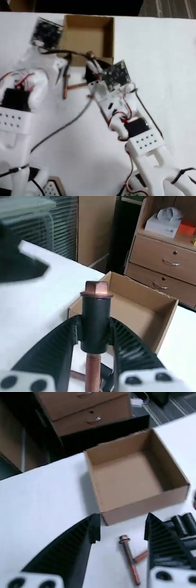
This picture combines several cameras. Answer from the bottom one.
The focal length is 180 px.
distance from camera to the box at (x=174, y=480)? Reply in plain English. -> The depth of the box at (x=174, y=480) is 33.6 centimeters.
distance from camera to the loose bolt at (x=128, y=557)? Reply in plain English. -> The depth of the loose bolt at (x=128, y=557) is 28.9 centimeters.
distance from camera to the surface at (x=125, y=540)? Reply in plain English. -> The depth of the surface at (x=125, y=540) is 30.1 centimeters.
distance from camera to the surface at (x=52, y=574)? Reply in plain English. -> The depth of the surface at (x=52, y=574) is 8.2 centimeters.
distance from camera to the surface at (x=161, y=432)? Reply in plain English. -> The depth of the surface at (x=161, y=432) is 43.9 centimeters.
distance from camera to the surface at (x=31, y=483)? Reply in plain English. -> The depth of the surface at (x=31, y=483) is 44.8 centimeters.
